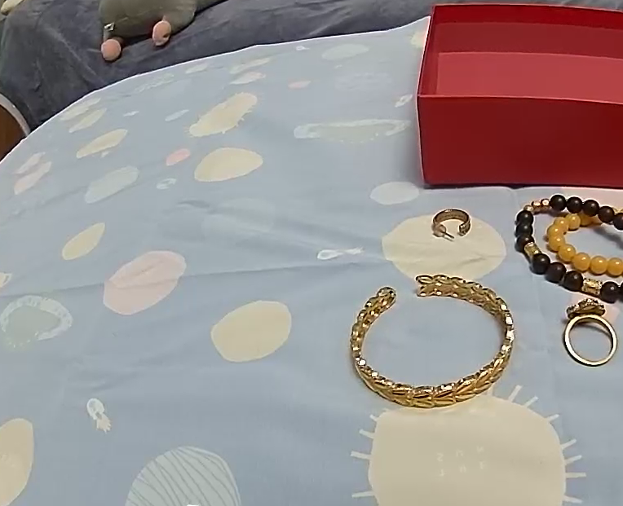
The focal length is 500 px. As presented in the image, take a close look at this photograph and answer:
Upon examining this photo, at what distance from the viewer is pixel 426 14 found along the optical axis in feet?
2.80

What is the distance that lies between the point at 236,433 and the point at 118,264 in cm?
14.3

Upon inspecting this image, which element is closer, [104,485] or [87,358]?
[104,485]

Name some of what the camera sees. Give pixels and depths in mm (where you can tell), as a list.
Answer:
- gold leaf cuff [431,352]: 172 mm
- small ring [450,222]
- empty red box [615,136]: 205 mm
- gold ring [591,339]

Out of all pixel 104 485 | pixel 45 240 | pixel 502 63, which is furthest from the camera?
pixel 502 63

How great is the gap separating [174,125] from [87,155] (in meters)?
0.09

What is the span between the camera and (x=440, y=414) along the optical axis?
15.2 cm

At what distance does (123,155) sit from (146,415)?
277mm

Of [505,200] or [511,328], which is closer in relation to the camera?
[511,328]

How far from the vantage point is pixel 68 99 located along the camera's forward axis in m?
1.09

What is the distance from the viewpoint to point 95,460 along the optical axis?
171 mm

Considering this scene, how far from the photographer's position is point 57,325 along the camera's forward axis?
0.24m

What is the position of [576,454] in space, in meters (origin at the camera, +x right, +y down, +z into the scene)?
(0.079, 0.059, 0.127)

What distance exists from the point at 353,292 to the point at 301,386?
0.05 m

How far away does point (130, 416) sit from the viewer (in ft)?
0.60

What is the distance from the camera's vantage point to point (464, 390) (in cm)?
15.5

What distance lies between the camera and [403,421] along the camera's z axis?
0.502 feet

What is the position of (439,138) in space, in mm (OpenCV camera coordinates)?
(59, -56, 232)
